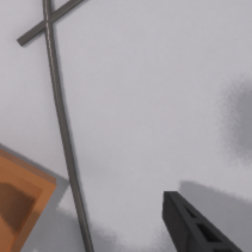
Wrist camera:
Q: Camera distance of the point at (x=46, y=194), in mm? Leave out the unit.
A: 166
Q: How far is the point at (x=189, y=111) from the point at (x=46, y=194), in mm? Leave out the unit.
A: 83
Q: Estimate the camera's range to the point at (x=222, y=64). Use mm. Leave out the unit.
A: 192
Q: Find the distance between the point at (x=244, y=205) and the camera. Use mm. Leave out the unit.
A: 204
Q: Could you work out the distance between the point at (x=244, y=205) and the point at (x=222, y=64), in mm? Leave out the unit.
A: 76
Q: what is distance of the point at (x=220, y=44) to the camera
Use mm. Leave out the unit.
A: 190
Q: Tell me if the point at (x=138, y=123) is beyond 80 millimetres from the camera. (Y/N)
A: Y
